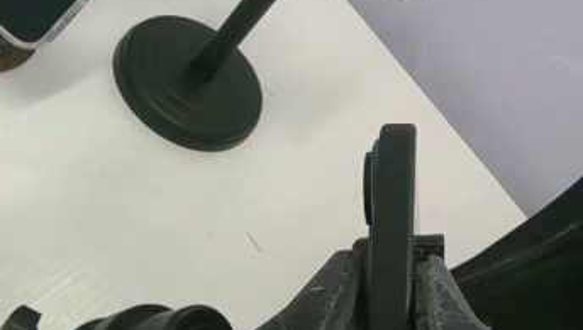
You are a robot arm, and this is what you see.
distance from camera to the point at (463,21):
74.0 centimetres.
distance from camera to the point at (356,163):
63.4 centimetres.
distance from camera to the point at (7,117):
47.7 centimetres.
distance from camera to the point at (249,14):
50.5 centimetres.
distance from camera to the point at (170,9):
60.2 centimetres.
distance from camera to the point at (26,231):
44.4 centimetres.
